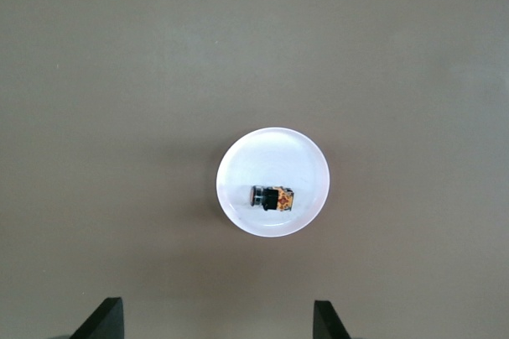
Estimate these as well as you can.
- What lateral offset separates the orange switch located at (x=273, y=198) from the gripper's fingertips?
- 6.4 centimeters to the right.
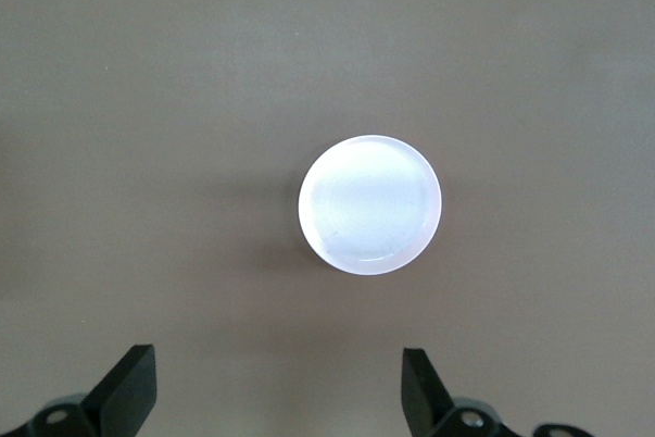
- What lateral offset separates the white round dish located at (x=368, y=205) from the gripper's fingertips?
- 9.2 centimeters to the right.
